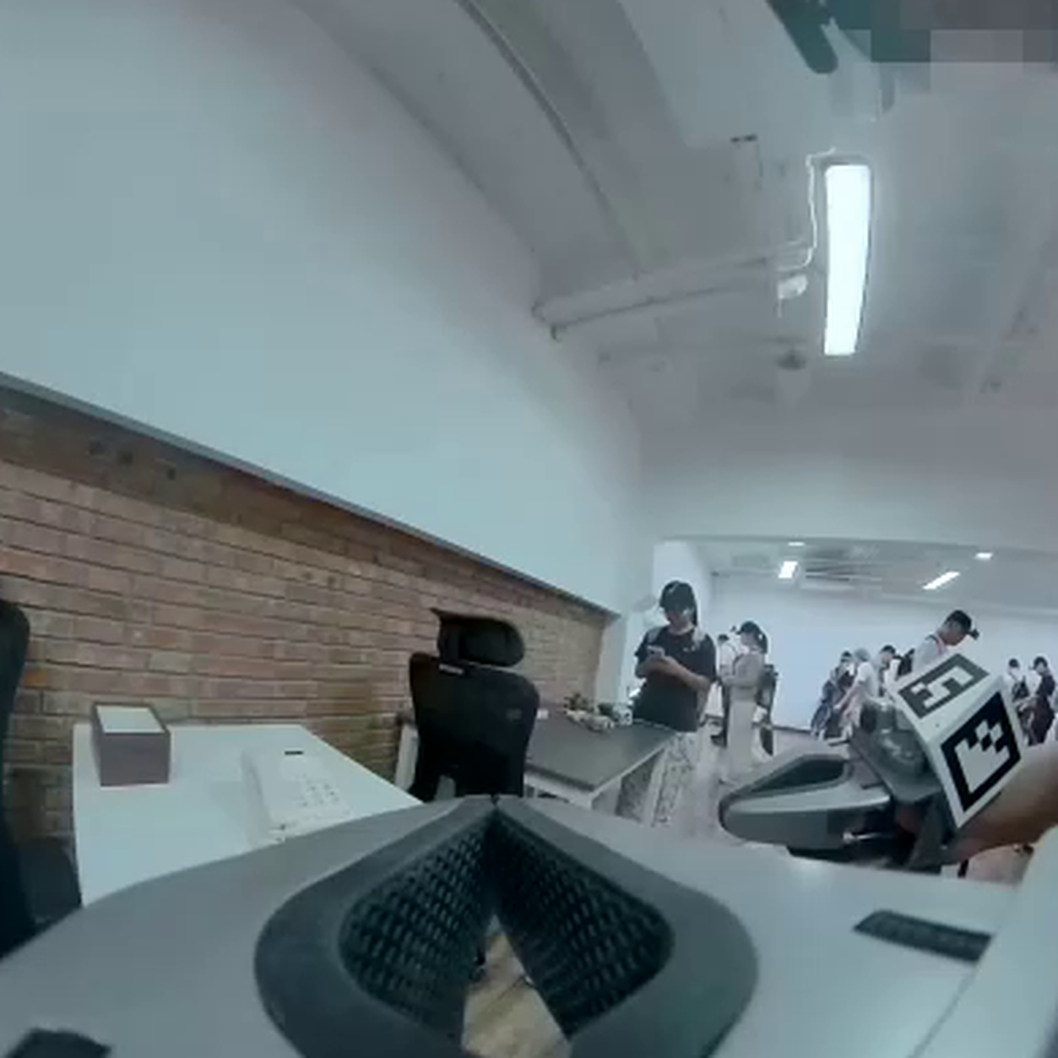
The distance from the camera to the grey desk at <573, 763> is 127.9 cm.
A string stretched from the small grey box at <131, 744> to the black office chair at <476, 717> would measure 87.8 cm.
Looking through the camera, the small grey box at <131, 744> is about 55.3 cm away.
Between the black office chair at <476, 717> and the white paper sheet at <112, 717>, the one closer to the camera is the white paper sheet.
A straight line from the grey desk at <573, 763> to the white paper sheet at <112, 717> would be 125.1 cm long.
